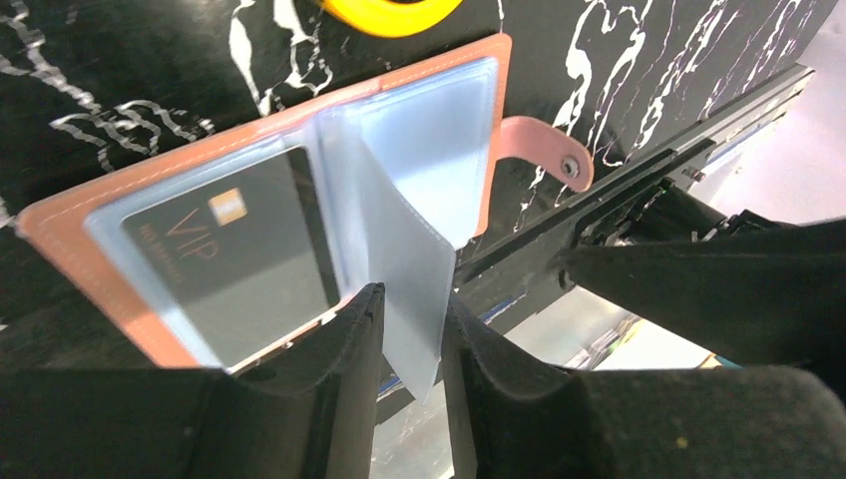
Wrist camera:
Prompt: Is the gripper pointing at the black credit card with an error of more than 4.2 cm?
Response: yes

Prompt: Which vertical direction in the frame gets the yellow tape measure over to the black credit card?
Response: down

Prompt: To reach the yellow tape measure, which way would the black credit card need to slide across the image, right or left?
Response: right

